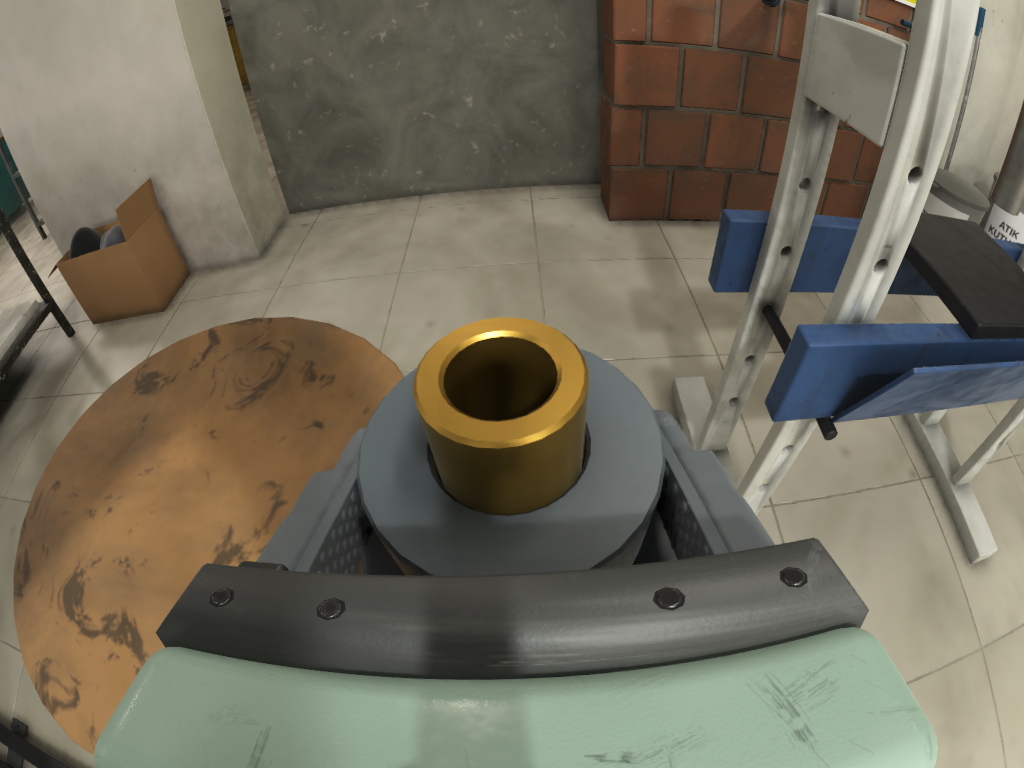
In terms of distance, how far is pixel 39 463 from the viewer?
1006mm

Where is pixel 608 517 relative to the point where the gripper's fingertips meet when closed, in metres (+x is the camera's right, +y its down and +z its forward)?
(0.023, 0.011, -0.048)

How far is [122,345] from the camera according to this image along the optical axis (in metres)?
1.332

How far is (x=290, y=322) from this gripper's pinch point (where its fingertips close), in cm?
25.8

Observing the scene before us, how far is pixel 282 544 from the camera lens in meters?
0.101

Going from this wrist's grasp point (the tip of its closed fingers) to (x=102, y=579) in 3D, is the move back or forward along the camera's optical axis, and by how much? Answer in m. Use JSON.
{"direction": "forward", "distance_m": 0.045}

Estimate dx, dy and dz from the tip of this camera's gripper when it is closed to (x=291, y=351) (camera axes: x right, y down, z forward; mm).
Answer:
(-155, -43, 163)

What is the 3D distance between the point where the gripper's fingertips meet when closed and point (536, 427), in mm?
63

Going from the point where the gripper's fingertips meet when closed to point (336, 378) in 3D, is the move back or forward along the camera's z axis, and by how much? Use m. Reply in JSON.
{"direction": "forward", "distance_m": 0.142}

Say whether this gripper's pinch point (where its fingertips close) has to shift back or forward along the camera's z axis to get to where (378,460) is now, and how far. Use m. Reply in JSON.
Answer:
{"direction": "back", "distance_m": 0.033}

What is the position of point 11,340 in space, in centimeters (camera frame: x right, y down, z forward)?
(-179.1, -15.6, 113.2)

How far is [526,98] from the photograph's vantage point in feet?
4.932

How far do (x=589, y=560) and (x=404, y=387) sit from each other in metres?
0.075

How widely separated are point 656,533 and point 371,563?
9.3 centimetres

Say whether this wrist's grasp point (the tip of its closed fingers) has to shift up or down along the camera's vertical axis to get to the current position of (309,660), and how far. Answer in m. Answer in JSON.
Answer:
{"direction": "down", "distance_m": 0.017}

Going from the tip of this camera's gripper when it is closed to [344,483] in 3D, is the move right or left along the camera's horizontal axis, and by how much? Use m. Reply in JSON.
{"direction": "left", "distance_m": 0.046}

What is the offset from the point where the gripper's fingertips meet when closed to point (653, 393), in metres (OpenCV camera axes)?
(0.308, 0.000, 0.895)

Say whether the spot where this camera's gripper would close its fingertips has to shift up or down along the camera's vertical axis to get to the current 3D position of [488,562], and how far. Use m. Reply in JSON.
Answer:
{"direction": "down", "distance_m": 0.020}

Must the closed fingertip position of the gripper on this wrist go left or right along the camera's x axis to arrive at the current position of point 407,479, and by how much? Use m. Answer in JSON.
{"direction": "left", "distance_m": 0.028}
